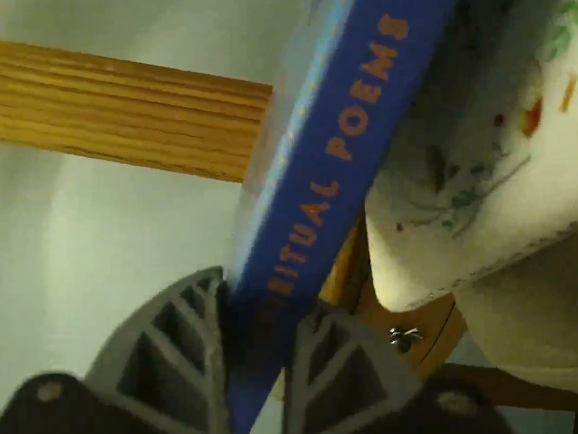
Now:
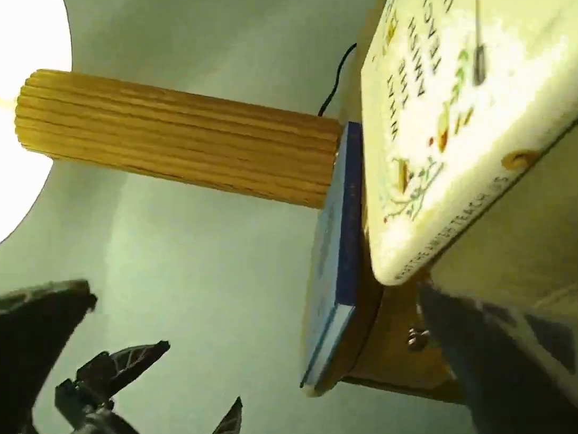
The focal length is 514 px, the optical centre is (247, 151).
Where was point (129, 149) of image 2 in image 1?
[62, 127]
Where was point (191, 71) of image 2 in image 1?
[134, 40]
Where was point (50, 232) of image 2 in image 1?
out of view
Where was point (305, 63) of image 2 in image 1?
[258, 31]
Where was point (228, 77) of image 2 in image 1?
[175, 46]
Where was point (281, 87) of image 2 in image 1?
[232, 56]
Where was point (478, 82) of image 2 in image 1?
out of view
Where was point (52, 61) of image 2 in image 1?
out of view
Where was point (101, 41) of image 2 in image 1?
[34, 7]
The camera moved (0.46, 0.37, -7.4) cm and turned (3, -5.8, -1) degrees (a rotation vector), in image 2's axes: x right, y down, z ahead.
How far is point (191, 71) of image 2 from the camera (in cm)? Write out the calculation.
In image 1: (134, 40)
Lens distortion: small
Corrected for the turn = (134, 40) rotated by (-3, 5.8, 1) degrees = (190, 68)
Parallax in y = 68 - 71 = -3 px, too small to triangulate
Estimated depth ≈ 115.5 cm
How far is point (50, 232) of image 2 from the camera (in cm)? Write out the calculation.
In image 1: out of view, so can't triangulate
Estimated depth ≈ 98.5 cm
